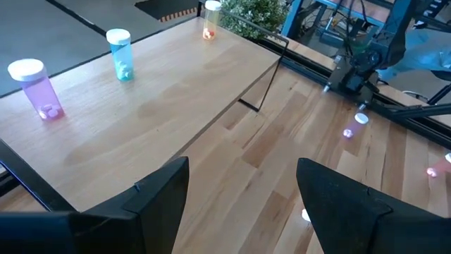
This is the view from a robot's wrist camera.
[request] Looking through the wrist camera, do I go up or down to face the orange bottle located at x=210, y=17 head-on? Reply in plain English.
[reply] In the camera picture, the vertical way to aim at the orange bottle located at x=210, y=17 is up.
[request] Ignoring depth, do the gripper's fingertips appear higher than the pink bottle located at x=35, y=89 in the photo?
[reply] No.
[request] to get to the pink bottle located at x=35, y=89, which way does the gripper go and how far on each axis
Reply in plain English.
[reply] Along the gripper's own axes, the pink bottle located at x=35, y=89 is offset from the fingertips by 19.7 cm to the left, 1.7 cm up and 12.2 cm forward.
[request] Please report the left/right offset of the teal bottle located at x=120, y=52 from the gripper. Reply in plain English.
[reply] The TCP must translate sideways to align with the teal bottle located at x=120, y=52, by 14.3 cm to the left.
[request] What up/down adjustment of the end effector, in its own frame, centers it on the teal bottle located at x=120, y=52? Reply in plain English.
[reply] In the tool frame, the up-or-down offset from the tool line to the teal bottle located at x=120, y=52 is 4.8 cm up.
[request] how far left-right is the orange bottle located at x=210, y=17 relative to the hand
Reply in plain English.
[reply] Relative to the jaws, the side-to-side position of the orange bottle located at x=210, y=17 is 4.1 cm to the left.
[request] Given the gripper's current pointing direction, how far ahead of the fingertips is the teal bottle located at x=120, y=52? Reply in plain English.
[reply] The along-axis distance from the fingertips to the teal bottle located at x=120, y=52 works out to 20.1 cm.
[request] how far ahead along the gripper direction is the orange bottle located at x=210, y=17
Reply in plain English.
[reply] The axial distance from the jaws to the orange bottle located at x=210, y=17 is 34.5 cm.
